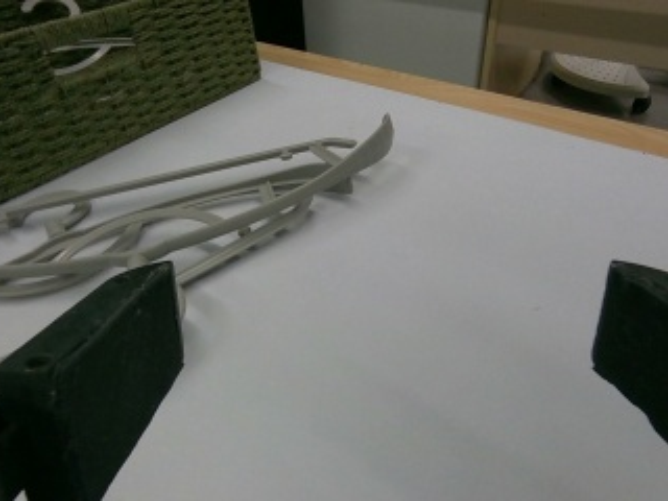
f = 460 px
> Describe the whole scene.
A pile of light grey or white plastic hangers rests on a white table with a wooden edge, and a green woven basket stands behind it at the left. Two dark gripper fingers reach in from the lower left and the right. Beyond the table, part of a light-coloured chair seat is visible.
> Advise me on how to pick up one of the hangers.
Grip one exposed bar of a top hanger and lift slowly, since the hangers overlap and may snag on each other.
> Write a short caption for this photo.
Pale plastic hangers lie in a pile beside a green woven basket on a white tabletop.
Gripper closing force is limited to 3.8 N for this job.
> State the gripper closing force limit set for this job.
The gripper closing force limit is 3.8 N.
> Say the depth of the surface at (568, 103). No need to be exact.
Roughly 1691 mm.
> Please tell me the depth of the basket at (61, 105) as seen from the camera. No need to be exact.
Roughly 407 mm.
